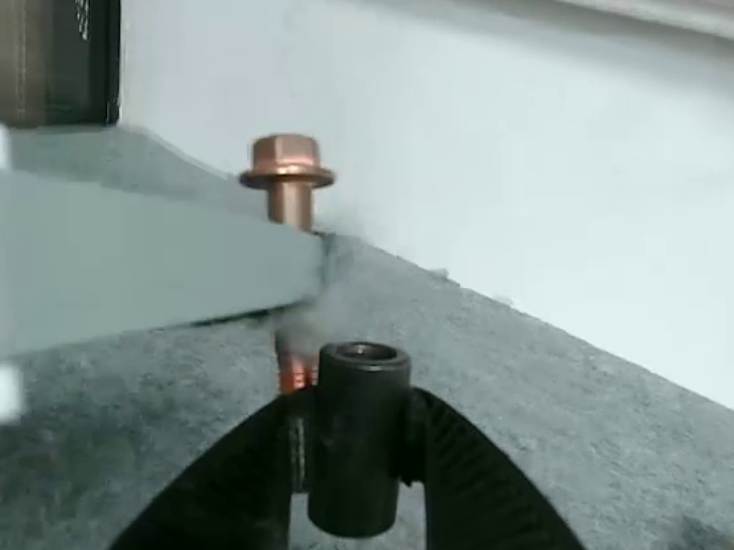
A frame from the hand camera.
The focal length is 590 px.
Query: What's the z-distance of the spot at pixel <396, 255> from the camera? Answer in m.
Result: 0.545
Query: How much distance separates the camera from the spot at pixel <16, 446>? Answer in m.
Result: 0.270
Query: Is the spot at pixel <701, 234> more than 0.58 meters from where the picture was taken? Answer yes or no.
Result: No
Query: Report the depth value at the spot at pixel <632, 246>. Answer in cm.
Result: 43.0
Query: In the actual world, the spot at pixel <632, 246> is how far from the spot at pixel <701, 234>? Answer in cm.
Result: 4.5
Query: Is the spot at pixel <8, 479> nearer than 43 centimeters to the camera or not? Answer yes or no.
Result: Yes
